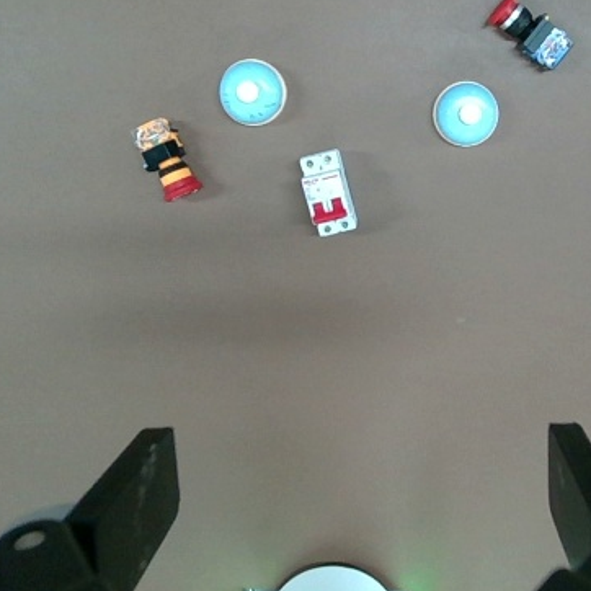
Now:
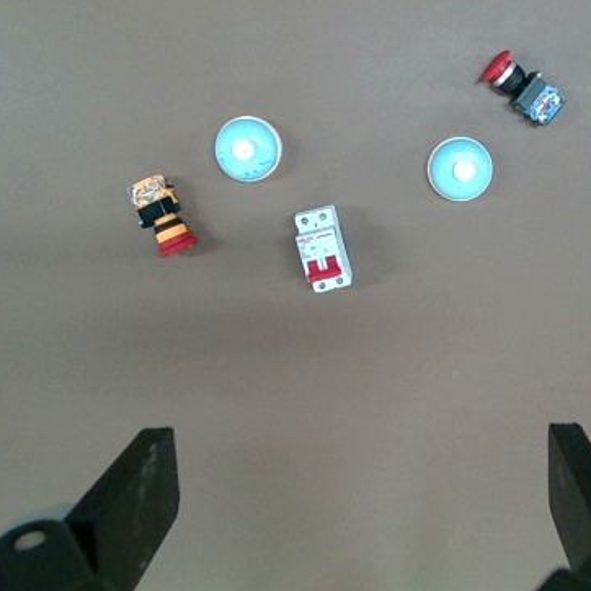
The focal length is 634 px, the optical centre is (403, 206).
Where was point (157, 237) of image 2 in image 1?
[162, 180]
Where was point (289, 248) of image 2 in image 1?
[295, 191]
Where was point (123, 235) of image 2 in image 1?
[127, 179]
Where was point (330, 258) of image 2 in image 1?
[335, 201]
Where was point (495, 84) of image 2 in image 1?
[502, 27]
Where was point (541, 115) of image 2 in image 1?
[548, 58]
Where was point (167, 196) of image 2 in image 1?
[171, 140]
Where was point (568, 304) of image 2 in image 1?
[574, 251]
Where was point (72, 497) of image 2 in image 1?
[79, 441]
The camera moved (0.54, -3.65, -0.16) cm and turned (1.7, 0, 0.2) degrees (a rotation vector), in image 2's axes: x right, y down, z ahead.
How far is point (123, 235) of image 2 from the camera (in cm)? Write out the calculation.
Same point in image 1: (127, 179)
Lens distortion: small
Without the rotation = (127, 179) rotated by (-1.7, 0, -0.2) degrees = (127, 199)
Parallax in y = 199 - 235 = -36 px
Pixels from centre = 199 - 206 = -7 px
Depth = (focal length × move down - pixels from centre × move ahead) / parallax = (634 × (-3.65) - (-7) × (-0.16)) / (-36) = (-2314.1 - 1.12) / (-36) = -2315.22 / (-36) = 64.3 cm
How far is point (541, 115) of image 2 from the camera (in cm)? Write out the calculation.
Same point in image 1: (548, 58)
Lens distortion: small
Without the rotation = (548, 58) rotated by (-1.7, 0, -0.2) degrees = (547, 77)
Parallax in y = 77 - 115 = -38 px
Pixels from centre = 77 - 206 = -129 px
Depth = (focal length × move down - pixels from centre × move ahead) / parallax = (634 × (-3.65) - (-129) × (-0.16)) / (-38) = (-2314.1 - 20.64) / (-38) = -2334.74 / (-38) = 61.4 cm
